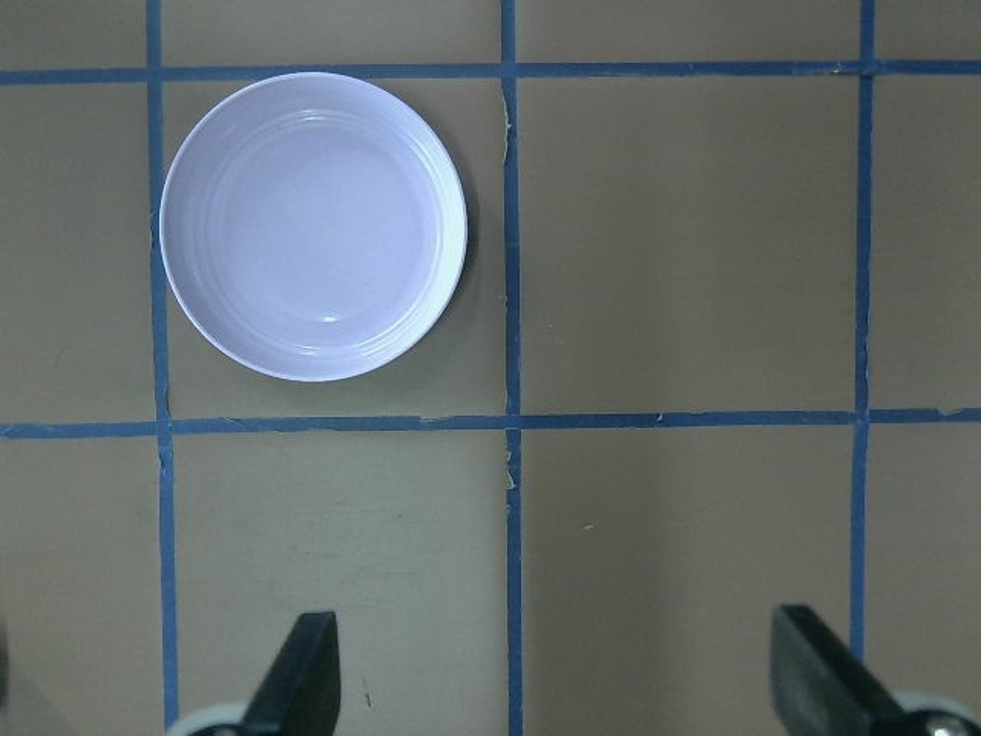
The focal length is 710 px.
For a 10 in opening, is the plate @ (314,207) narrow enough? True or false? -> true
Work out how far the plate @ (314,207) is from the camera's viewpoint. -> about 48.9 cm
